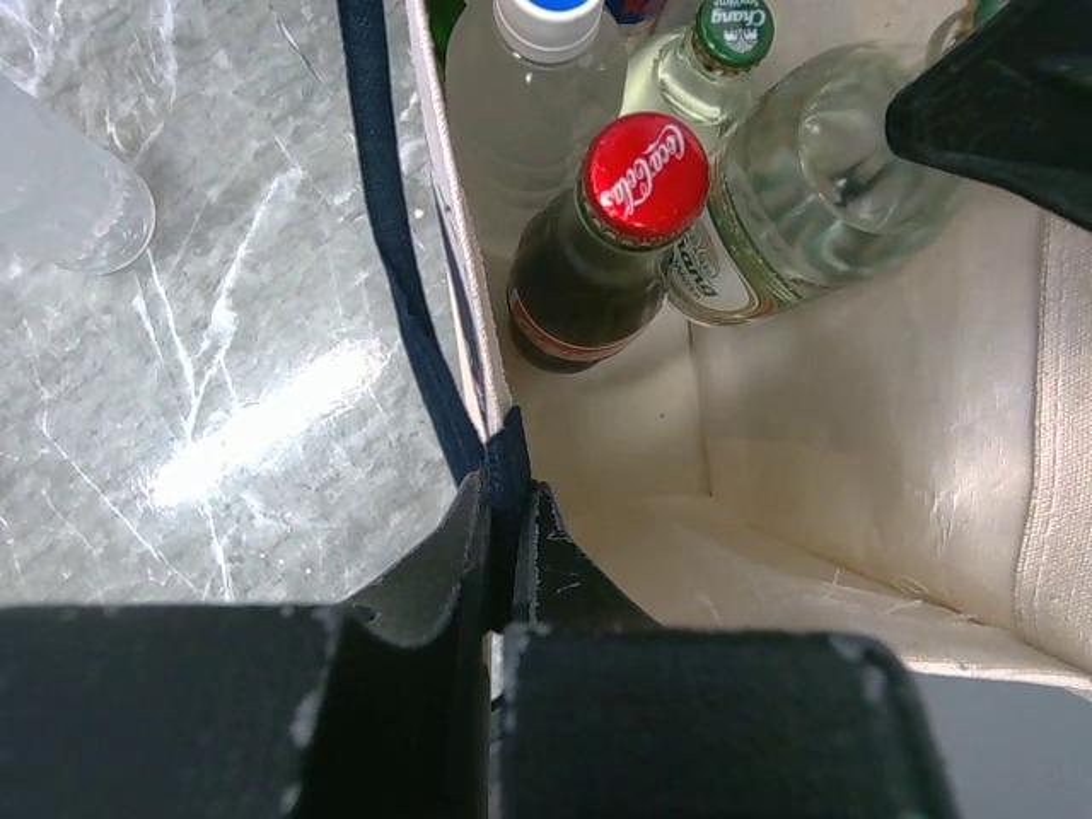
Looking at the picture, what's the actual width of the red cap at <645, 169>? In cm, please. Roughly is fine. 3 centimeters
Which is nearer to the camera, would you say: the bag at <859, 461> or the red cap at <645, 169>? the red cap
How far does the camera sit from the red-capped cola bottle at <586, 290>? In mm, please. 198 millimeters
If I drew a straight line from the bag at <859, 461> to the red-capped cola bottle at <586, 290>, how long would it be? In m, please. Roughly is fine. 0.12 meters
